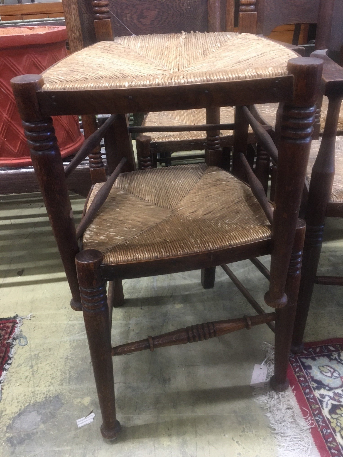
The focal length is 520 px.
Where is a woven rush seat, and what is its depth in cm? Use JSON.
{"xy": [168, 61], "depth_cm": 95.2}
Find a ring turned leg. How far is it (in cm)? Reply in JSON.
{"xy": [49, 175], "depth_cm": 85.4}
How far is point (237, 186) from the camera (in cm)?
115.6
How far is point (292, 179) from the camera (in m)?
0.864
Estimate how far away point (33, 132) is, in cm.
82.0
